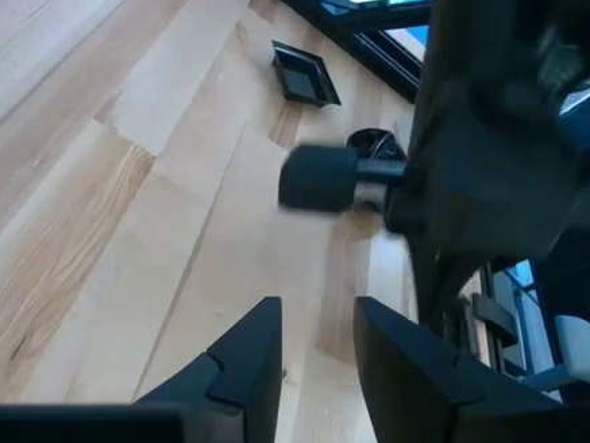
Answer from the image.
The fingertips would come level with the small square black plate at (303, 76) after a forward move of 0.335 metres.
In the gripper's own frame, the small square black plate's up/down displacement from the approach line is 0.063 metres up.
